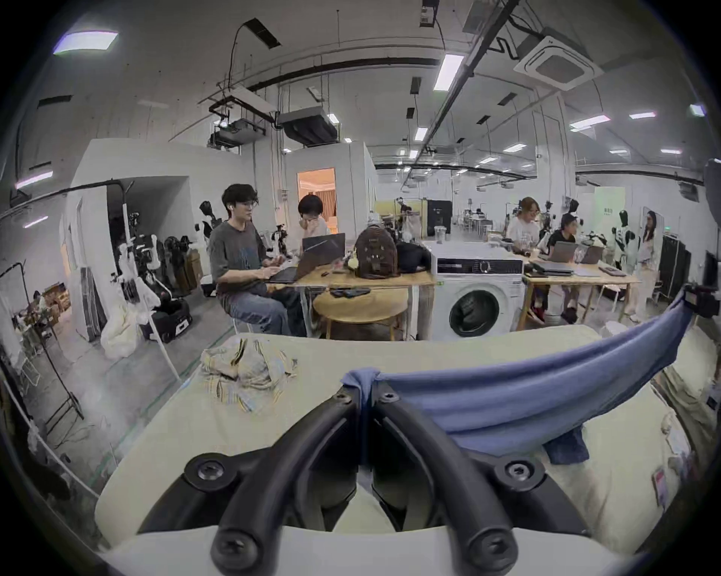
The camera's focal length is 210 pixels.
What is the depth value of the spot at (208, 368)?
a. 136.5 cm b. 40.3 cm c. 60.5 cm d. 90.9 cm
c.
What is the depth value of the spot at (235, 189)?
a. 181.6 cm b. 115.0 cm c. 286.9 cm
b.
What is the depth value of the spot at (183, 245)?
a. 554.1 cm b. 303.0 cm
b.
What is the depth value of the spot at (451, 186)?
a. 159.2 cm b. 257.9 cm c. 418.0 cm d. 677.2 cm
d.
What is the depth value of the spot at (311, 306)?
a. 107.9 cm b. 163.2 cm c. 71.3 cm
b.
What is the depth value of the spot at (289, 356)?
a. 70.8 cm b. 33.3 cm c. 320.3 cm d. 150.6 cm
a.
